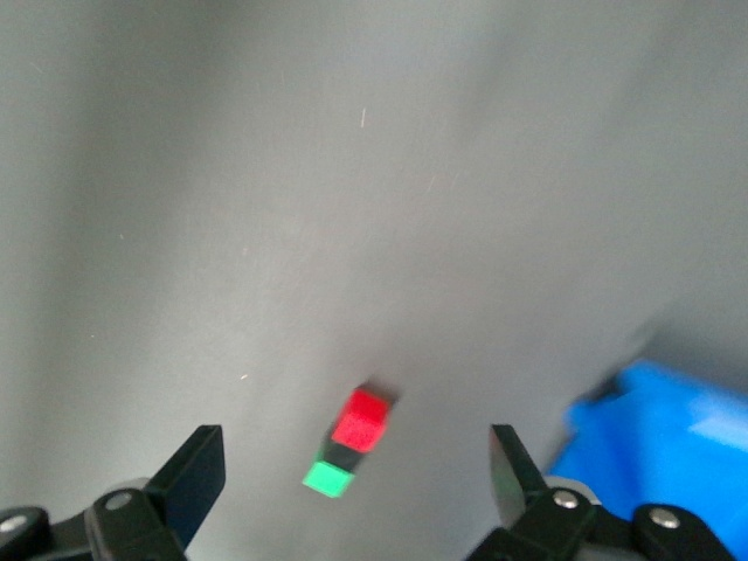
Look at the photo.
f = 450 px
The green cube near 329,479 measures 39 millimetres across.
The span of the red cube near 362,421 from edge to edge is 40 millimetres.
